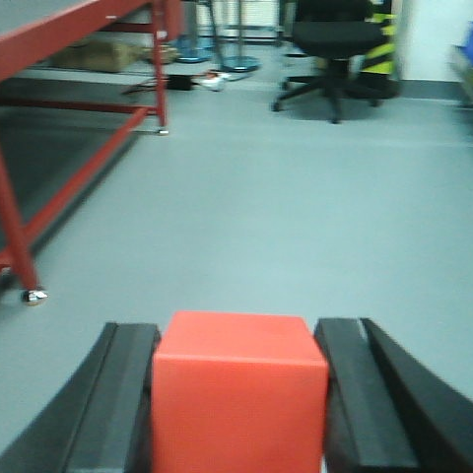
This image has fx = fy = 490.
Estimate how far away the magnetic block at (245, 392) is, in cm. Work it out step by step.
True span ≈ 3.4 cm
Edge pixels: (152, 392), (325, 392)
Span in pixels = 325 − 152 = 173 px
Depth = focal length × true span ÷ span in pixels = 490 × 3.4 ÷ 173 = 9.6 cm
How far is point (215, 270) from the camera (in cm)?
169.9
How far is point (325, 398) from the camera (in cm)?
9.7
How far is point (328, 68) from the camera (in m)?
2.854
